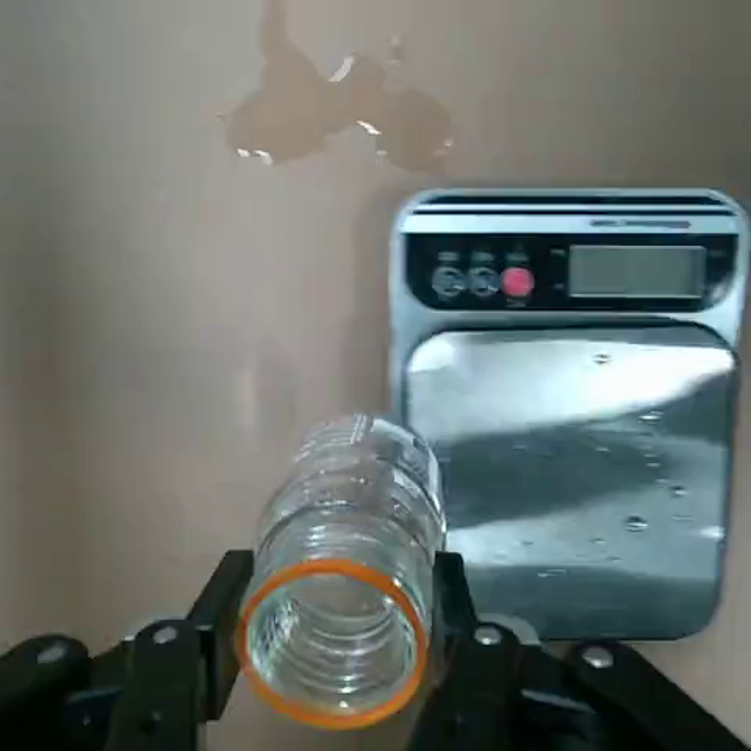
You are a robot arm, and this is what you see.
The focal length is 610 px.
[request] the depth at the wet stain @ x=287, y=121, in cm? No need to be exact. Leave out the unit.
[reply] 27
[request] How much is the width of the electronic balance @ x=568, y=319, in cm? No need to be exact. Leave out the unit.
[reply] 14
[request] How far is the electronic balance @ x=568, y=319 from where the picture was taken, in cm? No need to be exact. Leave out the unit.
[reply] 26
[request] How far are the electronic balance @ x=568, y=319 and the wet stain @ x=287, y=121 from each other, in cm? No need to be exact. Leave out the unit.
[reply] 15
